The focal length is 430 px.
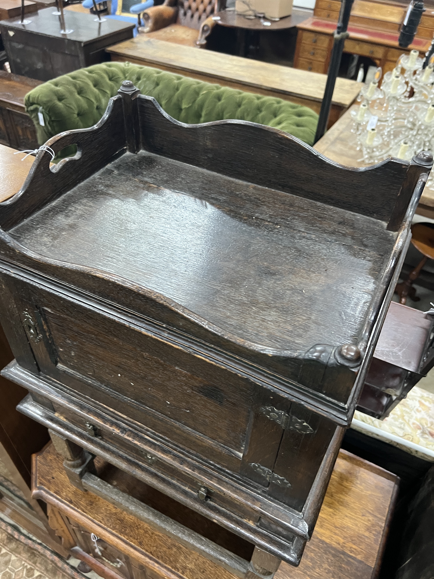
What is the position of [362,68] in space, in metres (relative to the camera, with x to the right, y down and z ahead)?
(1.14, -1.72, 3.32)

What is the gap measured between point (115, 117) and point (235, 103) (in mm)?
1354

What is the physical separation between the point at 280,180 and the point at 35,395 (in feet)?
2.18

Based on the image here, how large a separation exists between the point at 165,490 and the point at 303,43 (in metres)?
4.32

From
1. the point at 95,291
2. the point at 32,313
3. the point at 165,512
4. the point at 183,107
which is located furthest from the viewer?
the point at 183,107

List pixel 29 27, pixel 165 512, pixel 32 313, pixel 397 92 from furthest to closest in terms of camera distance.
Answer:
pixel 29 27
pixel 397 92
pixel 165 512
pixel 32 313

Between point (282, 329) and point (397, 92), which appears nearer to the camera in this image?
point (282, 329)

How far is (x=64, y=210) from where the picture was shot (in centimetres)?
75

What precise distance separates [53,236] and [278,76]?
7.51 ft

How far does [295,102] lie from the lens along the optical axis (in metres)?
2.38

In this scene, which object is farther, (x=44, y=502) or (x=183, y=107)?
(x=183, y=107)

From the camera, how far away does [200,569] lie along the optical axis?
1024 millimetres

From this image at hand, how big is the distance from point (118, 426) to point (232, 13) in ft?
15.0

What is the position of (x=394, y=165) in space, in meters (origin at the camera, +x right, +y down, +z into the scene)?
(0.30, -0.21, 0.71)

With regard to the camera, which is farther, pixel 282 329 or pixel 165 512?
pixel 165 512

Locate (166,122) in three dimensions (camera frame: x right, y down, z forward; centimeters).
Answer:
(-10, -34, 86)

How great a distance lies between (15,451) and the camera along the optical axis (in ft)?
3.90

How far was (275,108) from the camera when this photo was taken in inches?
78.1

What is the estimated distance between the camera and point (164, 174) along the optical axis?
2.82 feet

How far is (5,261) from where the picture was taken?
2.05 ft

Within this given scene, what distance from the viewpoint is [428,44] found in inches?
141

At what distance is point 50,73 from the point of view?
296 centimetres

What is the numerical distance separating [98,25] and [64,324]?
2.95 m
